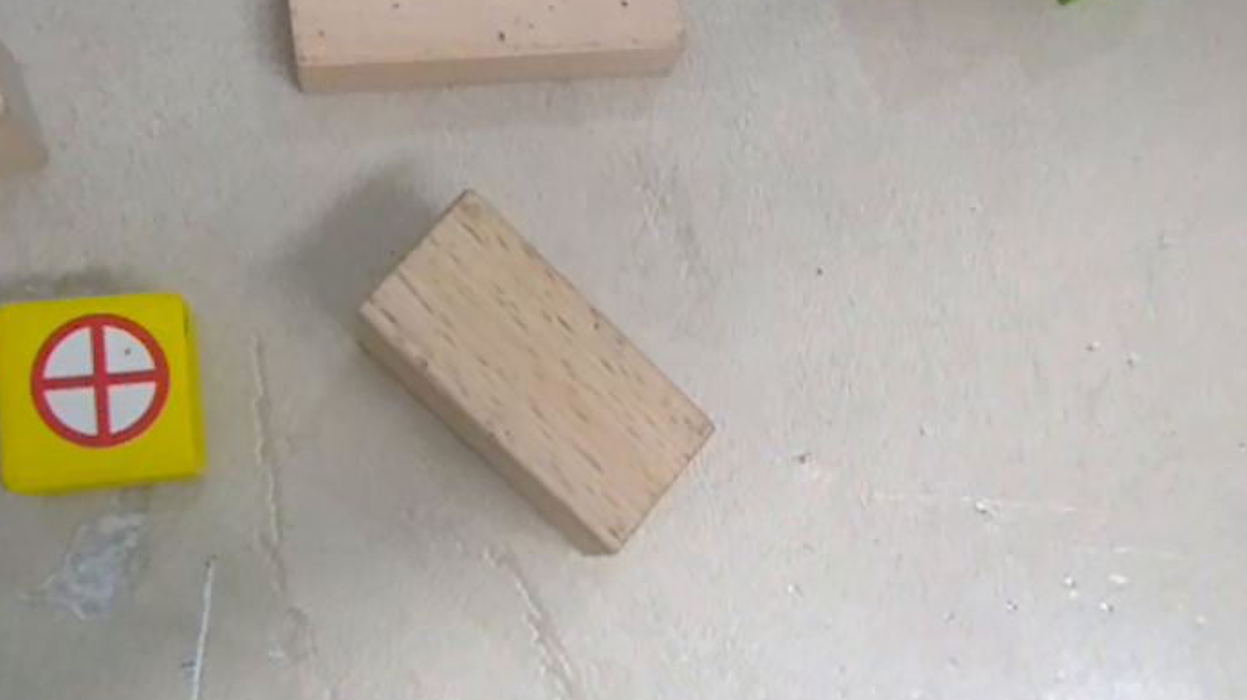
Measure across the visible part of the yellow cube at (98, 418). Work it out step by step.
Real size: about 3.0 cm
Edge pixels: (89, 298), (104, 486)
Size in the image = sqrt((104 - 89)^2 + (486 - 298)^2) = 189 px
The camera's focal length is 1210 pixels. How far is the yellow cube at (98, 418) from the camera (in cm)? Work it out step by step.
Depth = focal length * real size / size in the image = 1210 * 3.0 / 189 = 19.2 cm
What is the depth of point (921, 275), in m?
0.27
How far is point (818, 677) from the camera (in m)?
0.25
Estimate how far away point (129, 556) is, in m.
0.22
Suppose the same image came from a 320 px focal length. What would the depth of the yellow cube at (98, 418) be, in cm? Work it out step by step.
Depth = focal length * real size / size in the image = 320 * 3.0 / 189 = 5.1 cm
